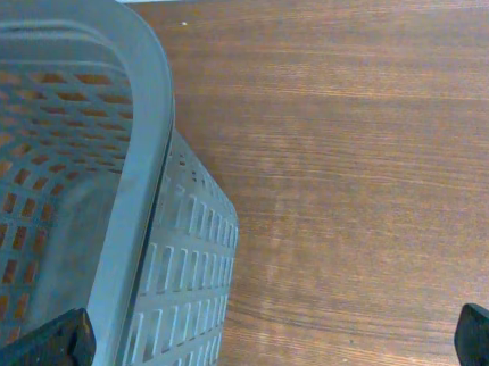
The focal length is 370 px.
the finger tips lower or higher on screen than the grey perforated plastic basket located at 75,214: Lower.
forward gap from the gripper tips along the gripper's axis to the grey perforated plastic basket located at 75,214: 32.5 cm.
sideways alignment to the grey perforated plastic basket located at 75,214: 24.9 cm to the left.
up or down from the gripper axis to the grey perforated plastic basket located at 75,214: Down.
